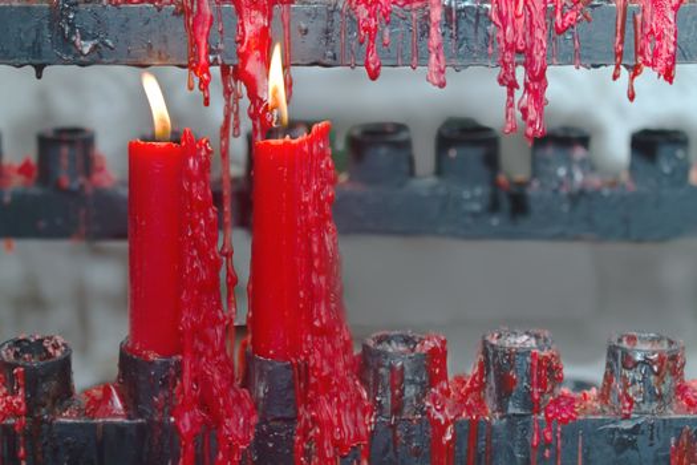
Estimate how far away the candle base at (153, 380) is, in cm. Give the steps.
Edges: (127, 341), (127, 412)
Physical size ≈ 3.0 cm
Apparent size = 412 − 341 = 71 px
Focal length ≈ 2820 px
Depth = focal length × physical size ÷ apparent size = 2820 × 3.0 ÷ 71 = 119.2 cm
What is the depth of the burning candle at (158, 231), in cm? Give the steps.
Edges: (151, 72), (151, 356)
Physical size ≈ 12.0 cm
Apparent size = 356 − 72 = 284 px
Depth = focal length × physical size ÷ apparent size = 2820 × 12.0 ÷ 284 = 119.2 cm
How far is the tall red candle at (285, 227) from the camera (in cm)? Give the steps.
Edges: (294, 138), (287, 361)
Physical size ≈ 9.3 cm
Apparent size = √((294 − 287)² + (361 − 138)²) = 223 px
Depth = focal length × physical size ÷ apparent size = 2820 × 9.3 ÷ 223 = 117.6 cm
